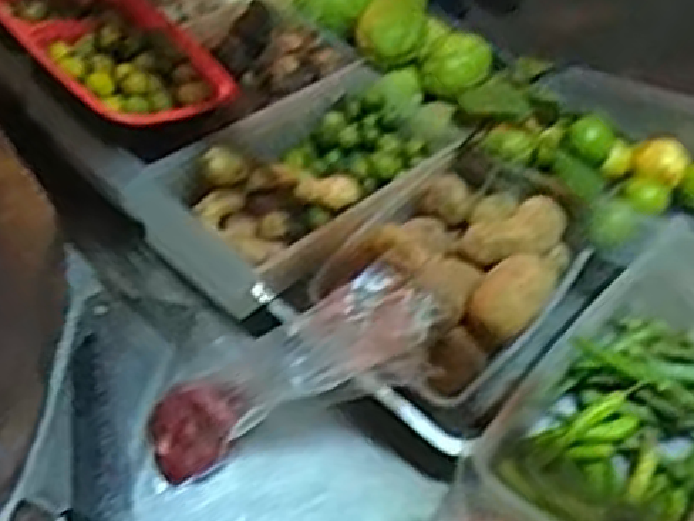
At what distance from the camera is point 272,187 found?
31.92 inches

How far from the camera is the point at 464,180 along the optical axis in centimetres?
86.2

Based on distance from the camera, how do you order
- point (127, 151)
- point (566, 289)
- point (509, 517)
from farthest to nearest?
1. point (566, 289)
2. point (127, 151)
3. point (509, 517)

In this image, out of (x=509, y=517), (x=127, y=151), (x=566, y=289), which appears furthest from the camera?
(x=566, y=289)

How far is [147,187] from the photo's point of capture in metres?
0.776

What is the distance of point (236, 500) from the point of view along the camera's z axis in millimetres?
759

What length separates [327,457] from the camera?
78.5cm

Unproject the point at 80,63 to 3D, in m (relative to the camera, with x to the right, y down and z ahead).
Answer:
(-0.204, -0.151, 0.764)

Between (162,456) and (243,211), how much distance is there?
202 mm

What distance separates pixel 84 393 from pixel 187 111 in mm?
234

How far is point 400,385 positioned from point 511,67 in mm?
348

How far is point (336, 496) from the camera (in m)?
0.769

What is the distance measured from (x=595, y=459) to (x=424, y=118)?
352mm

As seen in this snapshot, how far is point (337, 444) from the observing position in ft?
2.594

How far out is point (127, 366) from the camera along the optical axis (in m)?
0.808

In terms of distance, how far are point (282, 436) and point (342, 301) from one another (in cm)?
13.7

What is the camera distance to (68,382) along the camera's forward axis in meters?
0.787

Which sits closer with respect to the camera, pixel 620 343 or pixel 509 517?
pixel 509 517

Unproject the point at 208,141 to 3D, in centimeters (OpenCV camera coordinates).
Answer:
(-11.1, -9.5, 80.4)

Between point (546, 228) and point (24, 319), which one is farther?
point (546, 228)

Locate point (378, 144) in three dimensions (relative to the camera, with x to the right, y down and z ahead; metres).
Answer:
(0.029, -0.108, 0.937)

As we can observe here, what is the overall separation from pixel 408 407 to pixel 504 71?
353 millimetres
